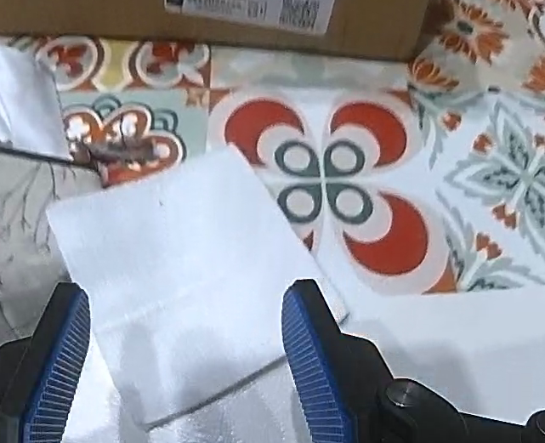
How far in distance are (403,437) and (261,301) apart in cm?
9.5

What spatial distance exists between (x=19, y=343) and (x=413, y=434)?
0.242 ft

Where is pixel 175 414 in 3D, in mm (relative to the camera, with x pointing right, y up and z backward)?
(-28, -60, -152)

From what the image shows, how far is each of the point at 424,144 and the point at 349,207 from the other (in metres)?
0.047

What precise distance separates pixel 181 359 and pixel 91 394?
0.102ft

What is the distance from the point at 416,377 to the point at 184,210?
0.098 metres

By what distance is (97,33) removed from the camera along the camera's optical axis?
9.15 inches

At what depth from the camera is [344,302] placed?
0.175 metres

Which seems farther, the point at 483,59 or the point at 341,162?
the point at 483,59

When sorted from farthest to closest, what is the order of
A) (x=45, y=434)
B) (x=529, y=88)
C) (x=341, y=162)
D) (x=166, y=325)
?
(x=529, y=88) → (x=341, y=162) → (x=166, y=325) → (x=45, y=434)

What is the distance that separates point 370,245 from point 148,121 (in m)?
0.103

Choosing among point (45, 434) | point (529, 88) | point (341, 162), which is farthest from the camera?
point (529, 88)

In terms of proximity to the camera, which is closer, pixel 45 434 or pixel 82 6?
pixel 45 434

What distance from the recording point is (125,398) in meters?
0.153

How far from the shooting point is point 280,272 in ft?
0.574

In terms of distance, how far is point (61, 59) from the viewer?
0.228 meters

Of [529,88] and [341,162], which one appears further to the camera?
[529,88]

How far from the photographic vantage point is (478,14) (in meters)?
0.263

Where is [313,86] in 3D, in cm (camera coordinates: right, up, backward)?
(1.9, 5.9, -22.6)

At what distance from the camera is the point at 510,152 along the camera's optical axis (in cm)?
21.3

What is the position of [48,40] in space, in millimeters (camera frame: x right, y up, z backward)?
(-112, 91, -237)

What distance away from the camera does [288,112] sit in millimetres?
217

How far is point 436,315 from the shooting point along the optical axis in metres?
0.174
